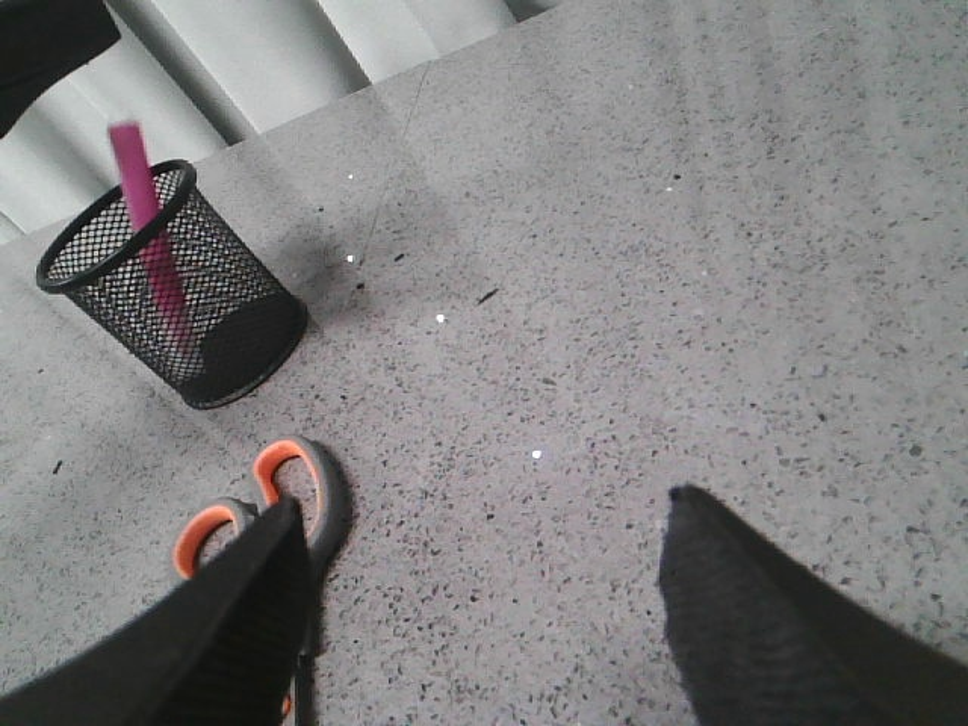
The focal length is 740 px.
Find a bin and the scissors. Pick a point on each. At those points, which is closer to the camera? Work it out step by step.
Bin: pixel (229, 324), depth: about 37.2 cm
Scissors: pixel (310, 490), depth: about 31.0 cm
Comparison: 31.0 < 37.2
Answer: scissors
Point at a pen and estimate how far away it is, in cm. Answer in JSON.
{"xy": [141, 204], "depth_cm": 34.7}
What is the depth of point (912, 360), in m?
0.23
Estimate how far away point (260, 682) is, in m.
0.09
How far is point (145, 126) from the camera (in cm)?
64.3
